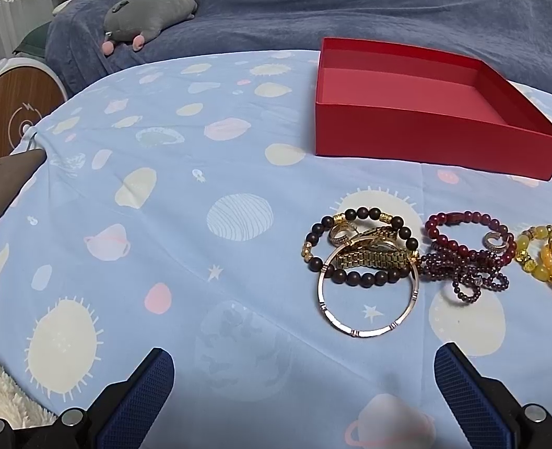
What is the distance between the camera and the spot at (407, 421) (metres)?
0.118
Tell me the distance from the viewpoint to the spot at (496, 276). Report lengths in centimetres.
15.9
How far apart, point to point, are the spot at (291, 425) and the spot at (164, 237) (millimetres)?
147
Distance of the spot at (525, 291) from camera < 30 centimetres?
Yes
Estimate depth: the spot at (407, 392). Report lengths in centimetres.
13.0
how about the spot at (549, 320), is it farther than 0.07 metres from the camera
Yes
